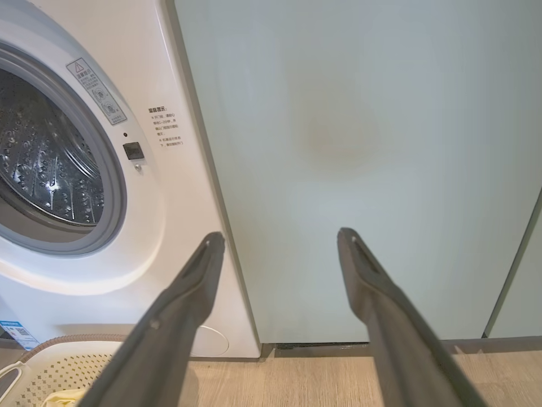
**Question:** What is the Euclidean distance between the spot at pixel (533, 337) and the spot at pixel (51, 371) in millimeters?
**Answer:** approximately 982mm

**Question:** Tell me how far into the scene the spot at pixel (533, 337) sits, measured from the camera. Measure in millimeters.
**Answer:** approximately 537mm

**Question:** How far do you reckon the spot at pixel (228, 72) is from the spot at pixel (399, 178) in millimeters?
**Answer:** approximately 236mm

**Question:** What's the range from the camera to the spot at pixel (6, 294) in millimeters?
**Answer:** approximately 546mm

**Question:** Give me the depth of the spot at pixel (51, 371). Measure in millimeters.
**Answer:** approximately 535mm

